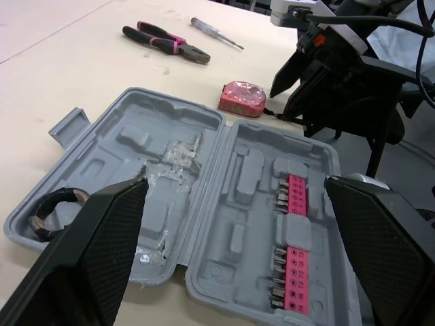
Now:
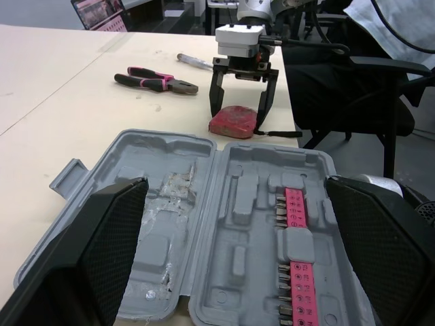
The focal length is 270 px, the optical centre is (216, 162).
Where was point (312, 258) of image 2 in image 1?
[309, 246]
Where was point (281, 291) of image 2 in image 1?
[275, 273]
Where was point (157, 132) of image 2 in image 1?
[165, 96]
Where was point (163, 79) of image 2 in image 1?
[175, 41]
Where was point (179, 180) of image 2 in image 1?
[183, 149]
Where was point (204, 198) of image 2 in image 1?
[208, 172]
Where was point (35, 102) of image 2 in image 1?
[33, 39]
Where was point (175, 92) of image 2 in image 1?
[185, 58]
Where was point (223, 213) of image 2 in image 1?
[227, 190]
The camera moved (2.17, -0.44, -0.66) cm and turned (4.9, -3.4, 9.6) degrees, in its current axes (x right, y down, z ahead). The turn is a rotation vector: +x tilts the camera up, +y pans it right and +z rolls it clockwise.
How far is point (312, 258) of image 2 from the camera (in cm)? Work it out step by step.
Same point in image 1: (309, 246)
Lens distortion: small
Corrected for the turn = (309, 246) rotated by (-4.9, 3.4, -9.6) degrees = (346, 255)
Parallax in x = 346 - 312 = 34 px
Pixels from centre = 346 - 216 = 130 px
Depth = (focal length * move right - pixels from centre * move ahead) / parallax = (270 * 2.17 - 130 * (-0.66)) / 34 = (585.9 - (-85.8)) / 34 = 671.7 / 34 = 19.8 cm
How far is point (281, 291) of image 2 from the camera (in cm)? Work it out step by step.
Same point in image 1: (275, 273)
Lens distortion: small
Corrected for the turn = (275, 273) rotated by (-4.9, 3.4, -9.6) degrees = (315, 290)
Parallax in x = 315 - 281 = 34 px
Pixels from centre = 315 - 216 = 99 px
Depth = (focal length * move right - pixels from centre * move ahead) / parallax = (270 * 2.17 - 99 * (-0.66)) / 34 = (585.9 - (-65.34)) / 34 = 651.24 / 34 = 19.2 cm
